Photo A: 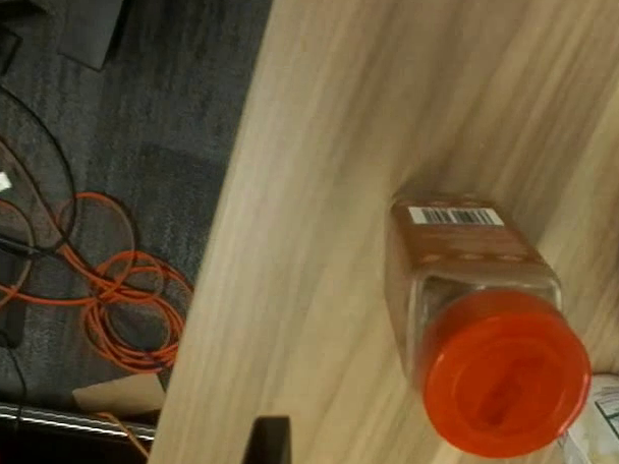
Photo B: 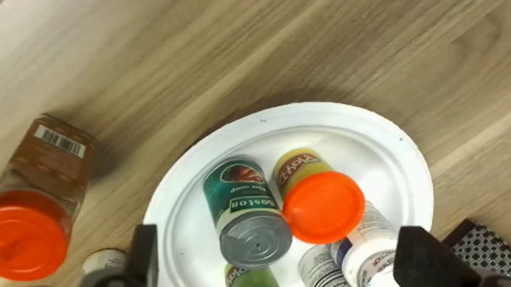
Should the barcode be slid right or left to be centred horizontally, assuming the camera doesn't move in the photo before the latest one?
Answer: left
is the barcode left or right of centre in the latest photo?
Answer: left
